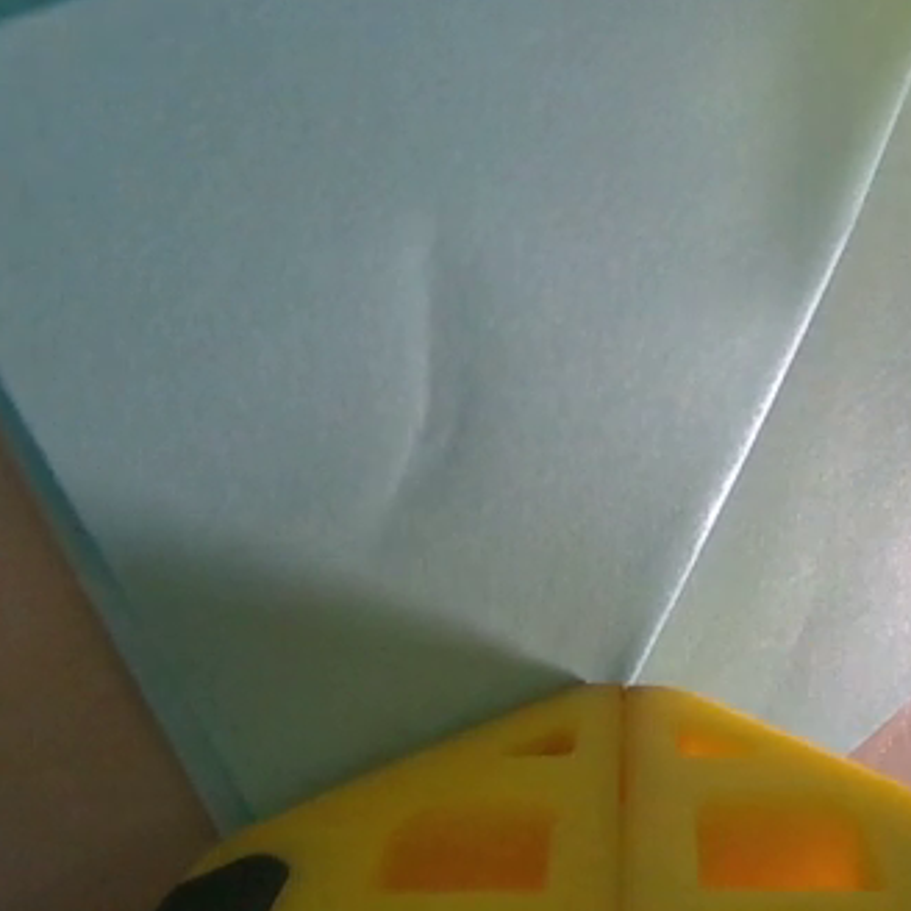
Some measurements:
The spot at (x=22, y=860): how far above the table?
Its height is 0.0 centimetres.
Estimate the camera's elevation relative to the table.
The camera is at 6.1 centimetres.
